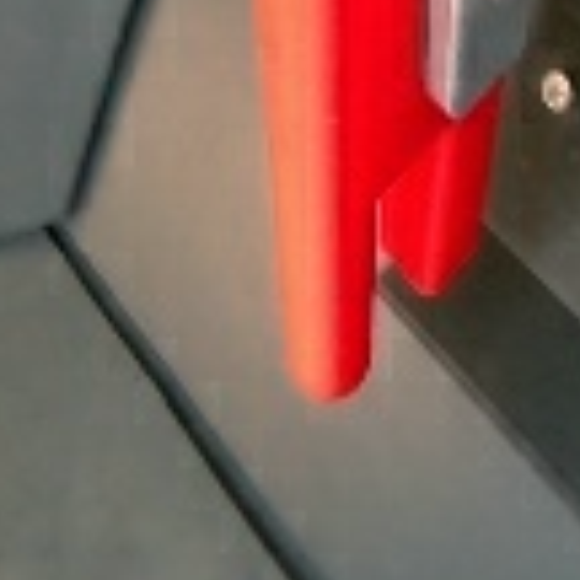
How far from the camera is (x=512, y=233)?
0.29 metres

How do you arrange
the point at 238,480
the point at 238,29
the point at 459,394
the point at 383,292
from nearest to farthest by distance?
the point at 383,292 → the point at 459,394 → the point at 238,29 → the point at 238,480

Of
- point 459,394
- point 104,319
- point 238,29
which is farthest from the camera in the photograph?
point 104,319

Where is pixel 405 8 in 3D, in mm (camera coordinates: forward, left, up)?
(126, -18, 33)

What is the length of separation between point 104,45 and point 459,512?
22.6cm

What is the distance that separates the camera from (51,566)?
15.28 inches

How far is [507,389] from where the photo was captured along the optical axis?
0.27 meters

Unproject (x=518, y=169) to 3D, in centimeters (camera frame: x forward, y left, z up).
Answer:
(28.5, -8.0, 3.1)

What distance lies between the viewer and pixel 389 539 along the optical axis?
1.133ft

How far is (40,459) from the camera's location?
15.98 inches

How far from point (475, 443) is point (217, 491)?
0.13m

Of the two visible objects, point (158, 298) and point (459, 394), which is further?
point (158, 298)

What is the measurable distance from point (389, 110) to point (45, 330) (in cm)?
32.4

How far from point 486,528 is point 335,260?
7.53 inches

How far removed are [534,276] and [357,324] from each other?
0.14 metres

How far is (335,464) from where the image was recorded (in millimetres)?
358

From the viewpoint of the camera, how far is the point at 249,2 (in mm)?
356

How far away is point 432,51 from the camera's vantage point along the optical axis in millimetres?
133

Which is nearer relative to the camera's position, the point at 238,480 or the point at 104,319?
the point at 238,480

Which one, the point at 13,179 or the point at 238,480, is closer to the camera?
the point at 238,480

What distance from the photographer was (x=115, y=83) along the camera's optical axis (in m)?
0.41

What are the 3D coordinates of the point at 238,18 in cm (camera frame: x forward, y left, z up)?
(36.0, 2.2, 8.8)

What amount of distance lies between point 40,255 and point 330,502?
0.18 metres
